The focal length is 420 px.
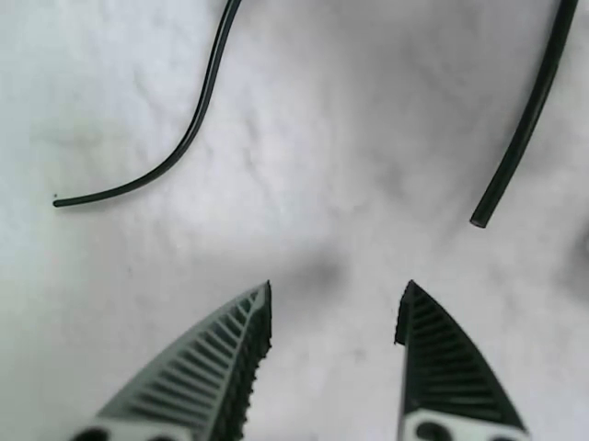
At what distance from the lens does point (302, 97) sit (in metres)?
0.141

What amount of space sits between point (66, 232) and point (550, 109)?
0.172 m

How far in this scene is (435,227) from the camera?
0.138 metres

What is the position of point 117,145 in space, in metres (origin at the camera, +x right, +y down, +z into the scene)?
(-0.061, -0.025, 0.153)

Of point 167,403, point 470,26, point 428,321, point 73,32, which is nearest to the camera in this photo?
point 167,403

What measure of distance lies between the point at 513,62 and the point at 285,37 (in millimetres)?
73

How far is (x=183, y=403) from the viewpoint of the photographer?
0.086 metres

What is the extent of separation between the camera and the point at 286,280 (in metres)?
0.146

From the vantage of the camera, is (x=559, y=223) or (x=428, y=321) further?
(x=559, y=223)

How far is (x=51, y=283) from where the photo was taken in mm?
160

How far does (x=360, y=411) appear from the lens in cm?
14.6

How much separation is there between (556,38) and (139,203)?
14.8cm

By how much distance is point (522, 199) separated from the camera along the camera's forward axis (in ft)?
0.440

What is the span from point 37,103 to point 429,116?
0.142 metres

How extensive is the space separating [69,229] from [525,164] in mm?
160

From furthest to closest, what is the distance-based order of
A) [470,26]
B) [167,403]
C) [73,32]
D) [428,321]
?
[73,32], [470,26], [428,321], [167,403]

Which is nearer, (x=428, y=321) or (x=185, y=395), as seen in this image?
(x=185, y=395)

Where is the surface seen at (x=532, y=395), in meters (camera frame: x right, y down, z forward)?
(0.081, 0.059, 0.138)

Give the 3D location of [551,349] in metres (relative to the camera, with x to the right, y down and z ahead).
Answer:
(0.086, 0.044, 0.136)

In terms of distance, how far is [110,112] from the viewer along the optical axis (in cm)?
15.3

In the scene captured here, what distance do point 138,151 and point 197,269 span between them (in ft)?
0.157

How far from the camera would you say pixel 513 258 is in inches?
5.35

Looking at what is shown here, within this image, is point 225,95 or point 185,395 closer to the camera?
point 185,395
